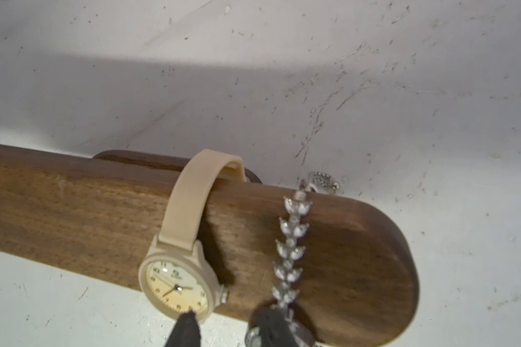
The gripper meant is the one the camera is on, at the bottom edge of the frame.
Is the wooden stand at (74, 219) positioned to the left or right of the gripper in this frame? Left.
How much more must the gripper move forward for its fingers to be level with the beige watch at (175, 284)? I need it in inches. Around 1.1 inches.
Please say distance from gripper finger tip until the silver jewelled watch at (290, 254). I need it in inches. Around 1.3 inches.
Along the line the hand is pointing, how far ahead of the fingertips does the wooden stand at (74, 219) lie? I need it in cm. Around 5.7 centimeters.
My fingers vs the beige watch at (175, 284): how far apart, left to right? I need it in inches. Left by 0.8 inches.
